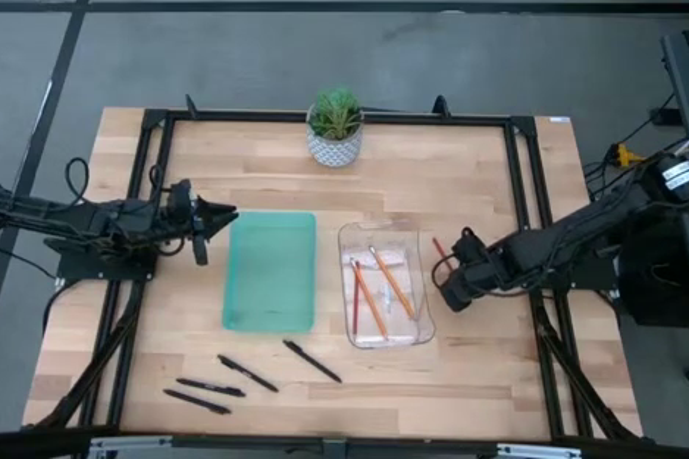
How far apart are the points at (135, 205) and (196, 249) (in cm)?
12.7
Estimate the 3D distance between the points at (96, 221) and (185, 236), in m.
0.157
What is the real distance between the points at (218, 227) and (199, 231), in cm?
5.1
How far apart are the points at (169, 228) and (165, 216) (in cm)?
2.4
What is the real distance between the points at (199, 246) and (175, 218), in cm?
6.8
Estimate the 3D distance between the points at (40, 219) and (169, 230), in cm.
22.2
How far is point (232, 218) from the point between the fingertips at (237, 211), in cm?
1.9
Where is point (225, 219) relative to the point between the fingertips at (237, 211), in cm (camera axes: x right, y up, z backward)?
-1.8, -1.6, 2.3
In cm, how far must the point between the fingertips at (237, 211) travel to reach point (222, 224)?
4.0
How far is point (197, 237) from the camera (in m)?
0.846
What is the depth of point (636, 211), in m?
0.683
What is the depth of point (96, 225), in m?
0.836
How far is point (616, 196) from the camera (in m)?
0.700
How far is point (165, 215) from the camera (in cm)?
87.3
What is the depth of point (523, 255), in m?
0.781
